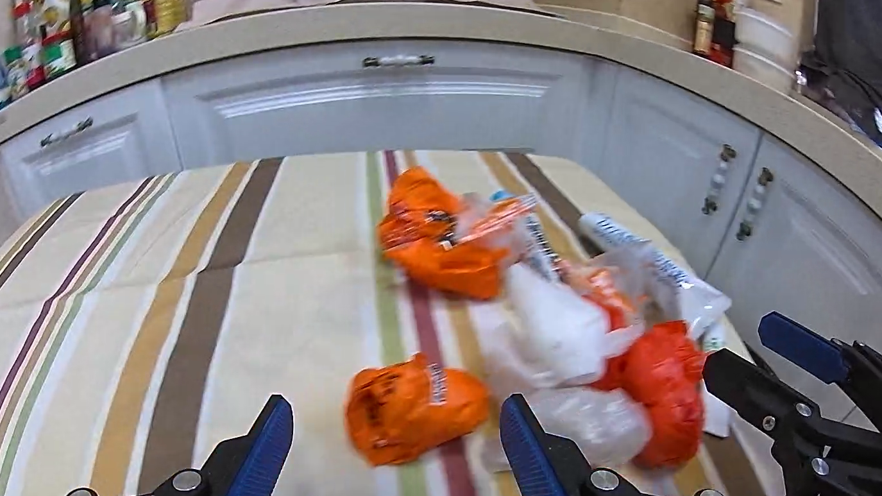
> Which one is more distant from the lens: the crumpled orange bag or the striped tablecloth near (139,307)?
The striped tablecloth.
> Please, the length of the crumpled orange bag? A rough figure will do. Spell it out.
Six centimetres.
